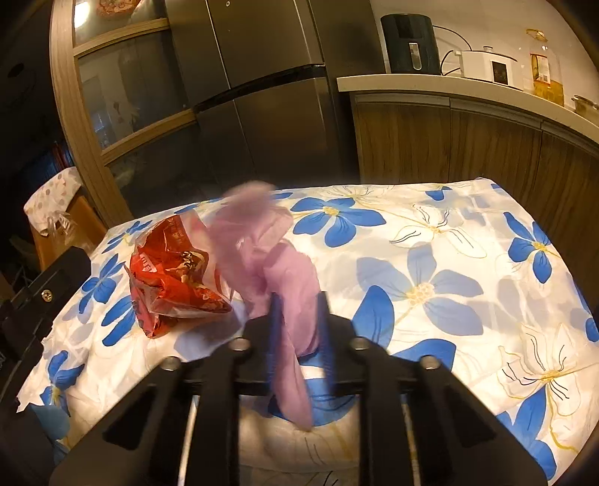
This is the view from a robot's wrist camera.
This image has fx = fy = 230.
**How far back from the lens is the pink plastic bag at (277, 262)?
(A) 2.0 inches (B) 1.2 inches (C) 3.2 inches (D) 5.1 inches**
D

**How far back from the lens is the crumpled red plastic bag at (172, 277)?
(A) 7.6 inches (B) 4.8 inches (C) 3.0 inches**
B

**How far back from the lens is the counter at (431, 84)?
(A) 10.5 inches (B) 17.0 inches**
B

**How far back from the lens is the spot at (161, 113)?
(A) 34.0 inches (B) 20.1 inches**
A

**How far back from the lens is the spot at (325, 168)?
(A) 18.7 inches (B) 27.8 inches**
B

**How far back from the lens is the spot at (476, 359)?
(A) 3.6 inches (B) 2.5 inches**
A

